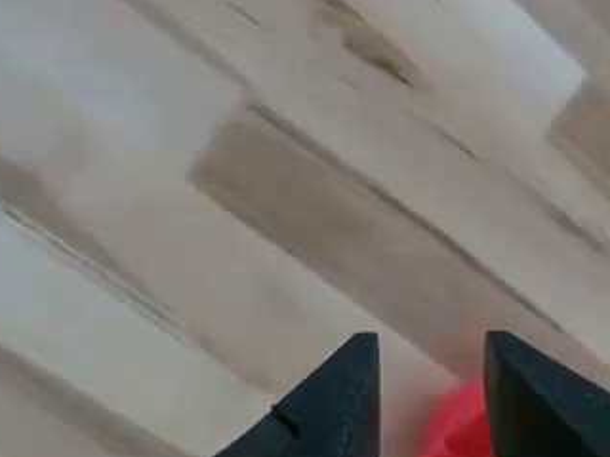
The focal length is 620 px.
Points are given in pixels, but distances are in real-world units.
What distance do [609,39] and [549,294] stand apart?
108 mm

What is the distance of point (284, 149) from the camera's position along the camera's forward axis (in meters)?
0.24

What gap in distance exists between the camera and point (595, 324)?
10.10 inches

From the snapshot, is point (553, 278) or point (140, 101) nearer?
point (140, 101)

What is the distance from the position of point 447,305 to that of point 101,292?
0.13 meters

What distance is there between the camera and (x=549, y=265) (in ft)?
0.83

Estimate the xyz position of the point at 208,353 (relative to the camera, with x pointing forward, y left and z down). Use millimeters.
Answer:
(245, 37, 49)

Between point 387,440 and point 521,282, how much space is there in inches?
3.45

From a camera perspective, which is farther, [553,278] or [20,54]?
[553,278]

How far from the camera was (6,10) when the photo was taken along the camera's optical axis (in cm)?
22.5

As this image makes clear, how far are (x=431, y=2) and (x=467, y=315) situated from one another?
12.5cm

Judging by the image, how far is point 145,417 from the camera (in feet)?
0.81

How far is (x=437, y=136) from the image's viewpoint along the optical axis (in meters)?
0.24

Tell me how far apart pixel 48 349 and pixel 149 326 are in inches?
1.46

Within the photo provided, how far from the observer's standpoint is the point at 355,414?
0.235 feet

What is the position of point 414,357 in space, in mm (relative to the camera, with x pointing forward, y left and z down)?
(252, -46, 54)

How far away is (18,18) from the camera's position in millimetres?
226

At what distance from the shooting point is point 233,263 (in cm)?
24.2

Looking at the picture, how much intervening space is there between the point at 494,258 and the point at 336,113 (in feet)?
0.29

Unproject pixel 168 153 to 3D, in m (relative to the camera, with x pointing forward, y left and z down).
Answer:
(0.235, 0.049, -0.027)
